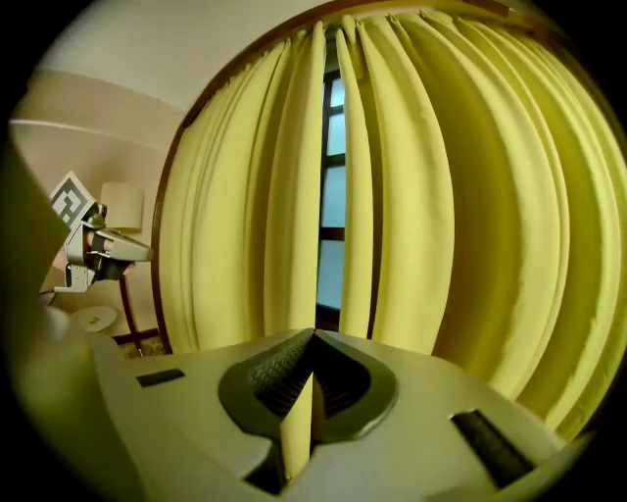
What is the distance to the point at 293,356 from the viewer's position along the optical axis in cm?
8.0

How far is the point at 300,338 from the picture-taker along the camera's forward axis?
0.088 meters

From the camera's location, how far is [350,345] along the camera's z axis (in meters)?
0.079

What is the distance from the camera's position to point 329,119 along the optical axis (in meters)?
0.455

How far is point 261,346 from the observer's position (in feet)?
0.242

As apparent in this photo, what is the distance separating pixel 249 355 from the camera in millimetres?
63

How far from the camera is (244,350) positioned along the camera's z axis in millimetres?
67
